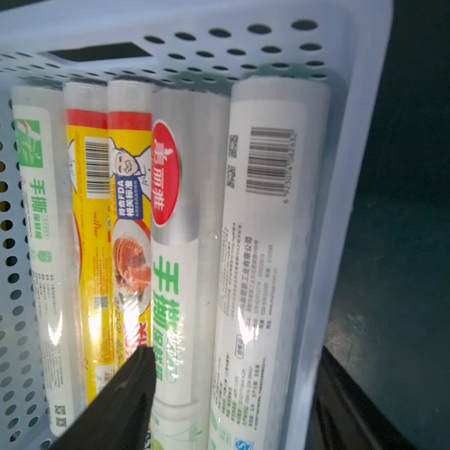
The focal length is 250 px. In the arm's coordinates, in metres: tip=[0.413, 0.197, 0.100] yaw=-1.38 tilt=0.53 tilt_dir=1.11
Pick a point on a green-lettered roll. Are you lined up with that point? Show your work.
Green-lettered roll: pixel (180, 293)
Where the gripper would land: (259, 320)
Gap right in the picture ≈ -0.048 m
Gap up in the picture ≈ 0.004 m
Picture right, in the arm's axes = (cos(yaw), sin(yaw)) = (cos(-1.38), sin(-1.38)) = (0.190, -0.982)
Picture up, in the arm's axes = (-sin(yaw), cos(yaw)) = (0.982, 0.190)
Move = gap right * picture right + gap up * picture up = -0.048 * (0.190, -0.982) + 0.004 * (0.982, 0.190) = (-0.005, 0.048) m
New position = tip + move = (0.413, 0.197) + (-0.005, 0.048) = (0.408, 0.245) m
Length of the move = sqrt((-0.005)^2 + 0.048^2) = 0.048 m
Lined up (within 0.02 m)? 0.048 >= 0.02, so no
